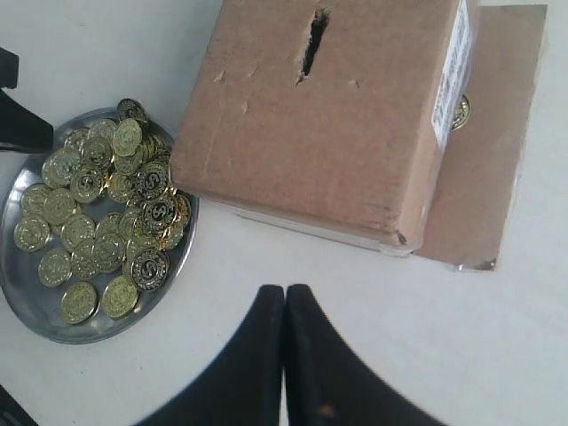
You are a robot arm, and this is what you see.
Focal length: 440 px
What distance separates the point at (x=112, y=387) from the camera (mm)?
~349 mm
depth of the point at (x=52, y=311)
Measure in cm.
~36.7 cm
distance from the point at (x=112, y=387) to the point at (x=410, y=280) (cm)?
~24.6 cm
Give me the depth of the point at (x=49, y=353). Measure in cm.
~37.6 cm
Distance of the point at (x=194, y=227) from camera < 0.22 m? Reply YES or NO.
NO
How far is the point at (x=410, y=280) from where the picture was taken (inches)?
~11.7 in
